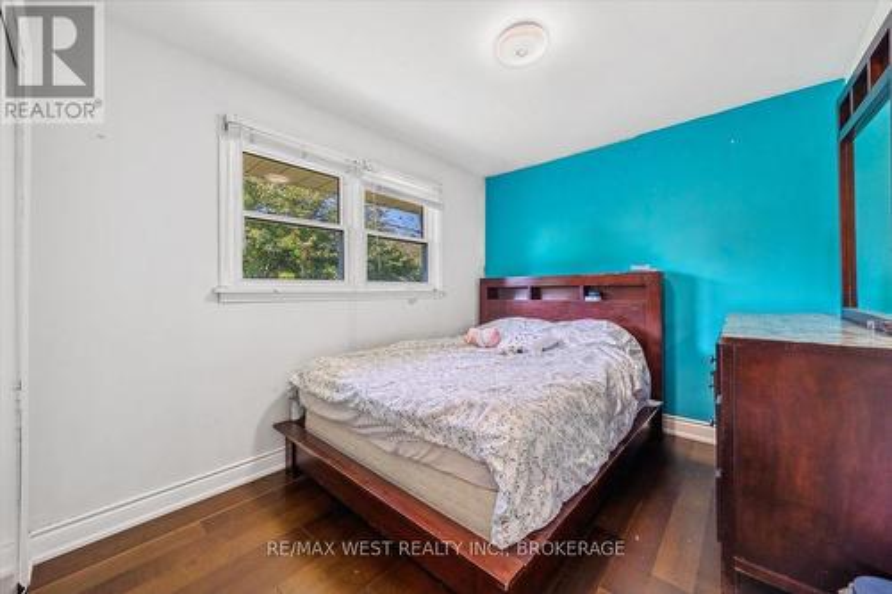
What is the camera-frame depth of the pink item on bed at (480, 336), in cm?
287.9
